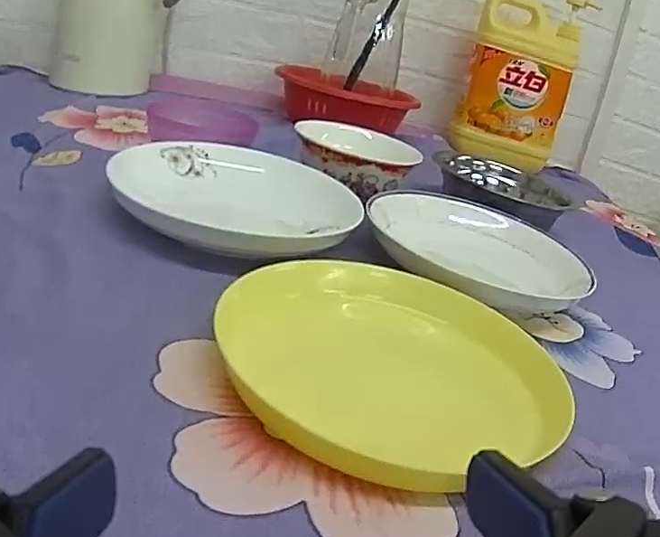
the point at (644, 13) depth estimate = 37.6 inches
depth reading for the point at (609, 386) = 15.2 inches
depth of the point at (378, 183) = 21.8 inches
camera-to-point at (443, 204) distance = 21.8 inches
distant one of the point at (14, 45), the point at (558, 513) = the point at (14, 45)
